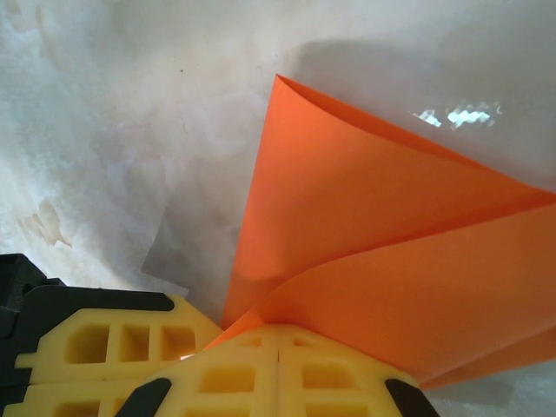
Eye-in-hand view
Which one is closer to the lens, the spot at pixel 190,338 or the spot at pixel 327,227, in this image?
the spot at pixel 327,227
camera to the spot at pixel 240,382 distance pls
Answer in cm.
7.2 centimeters
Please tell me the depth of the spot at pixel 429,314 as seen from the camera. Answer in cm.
6.6 centimeters
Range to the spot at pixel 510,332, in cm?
6.1 centimeters
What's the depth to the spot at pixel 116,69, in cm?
11.2 centimeters
